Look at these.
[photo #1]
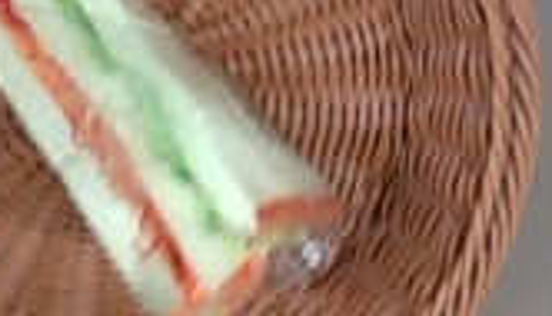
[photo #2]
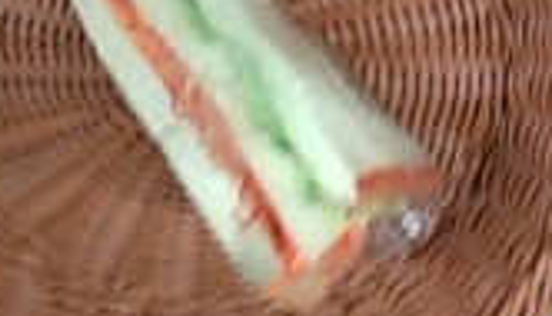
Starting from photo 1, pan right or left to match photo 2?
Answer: Left
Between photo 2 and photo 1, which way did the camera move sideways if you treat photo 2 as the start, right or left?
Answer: Right
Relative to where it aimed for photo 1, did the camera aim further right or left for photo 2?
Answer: Left
